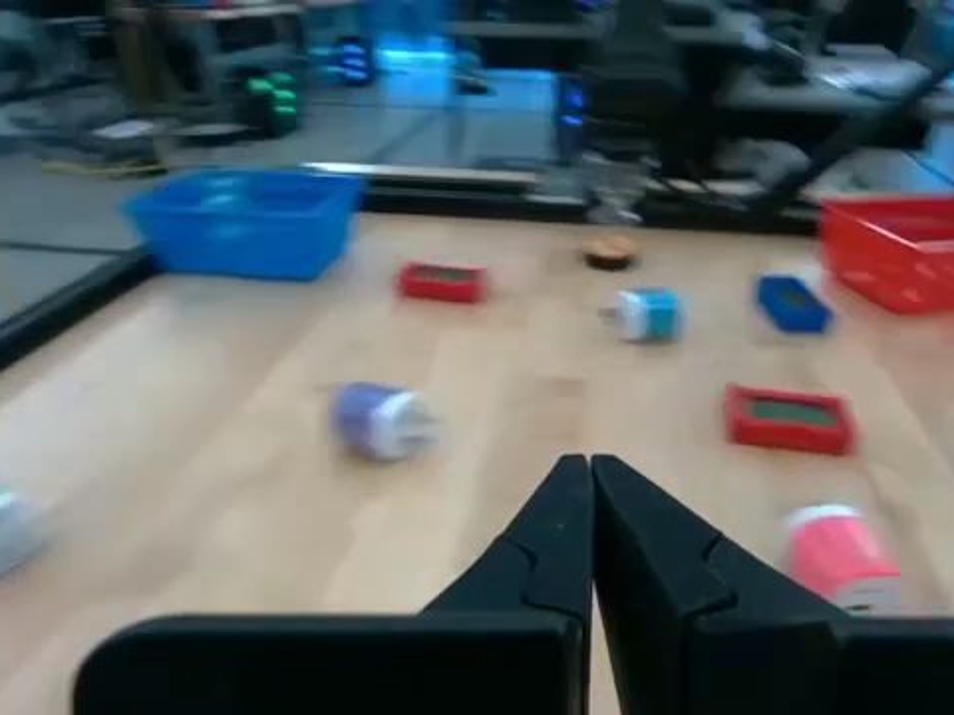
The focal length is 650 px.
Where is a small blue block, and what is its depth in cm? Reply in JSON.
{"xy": [799, 314], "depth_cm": 43.9}
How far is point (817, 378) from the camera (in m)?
0.394
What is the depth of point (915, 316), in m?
0.467
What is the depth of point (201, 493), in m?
0.297
